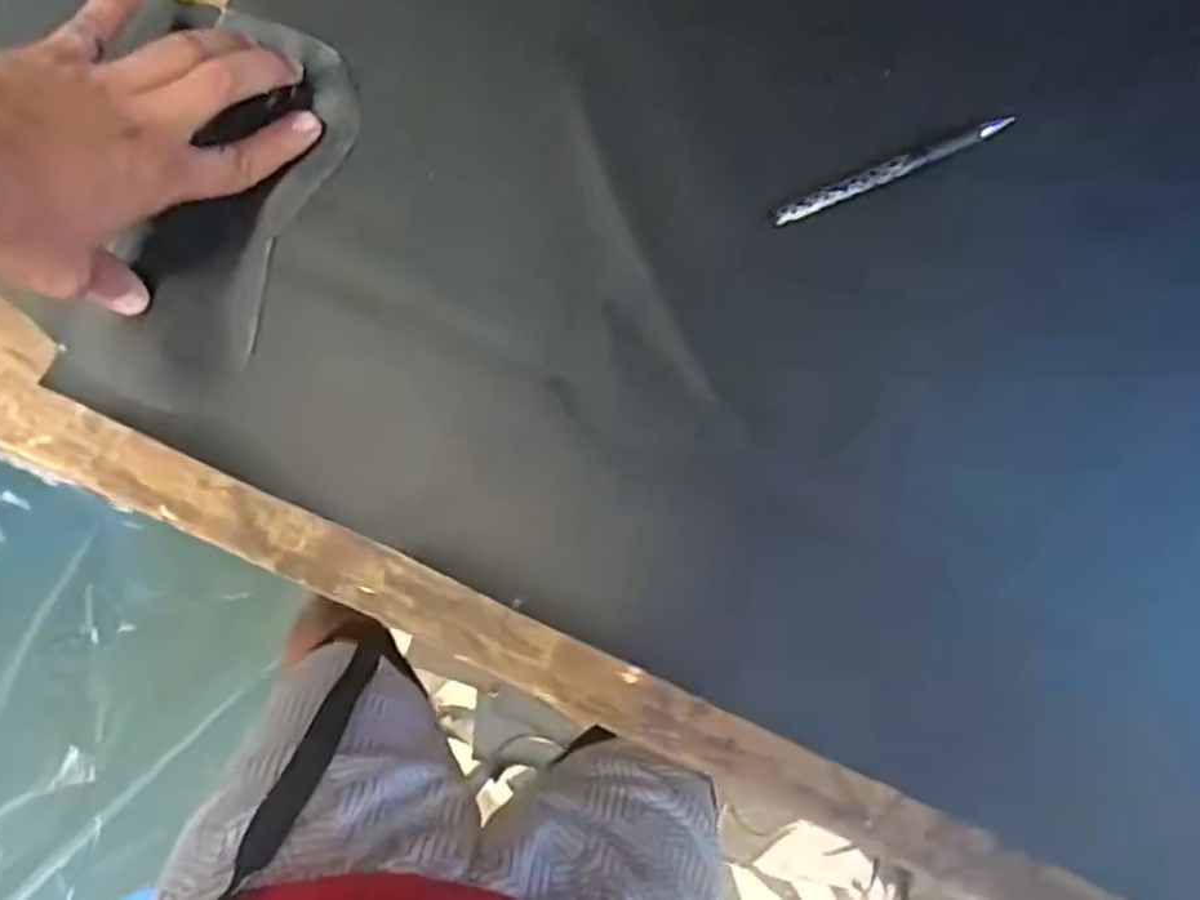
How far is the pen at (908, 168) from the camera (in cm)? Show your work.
Edge pixels: (770, 221), (1017, 117)
True span across the line of sight ~ 14.1 cm
Apparent span = sqrt((1017 - 770)**2 + (221 - 117)**2) = 268 px
Focal length ~ 810 px
Distance = focal length * true span / apparent span = 810 * 14.1 / 268 = 42.6 cm
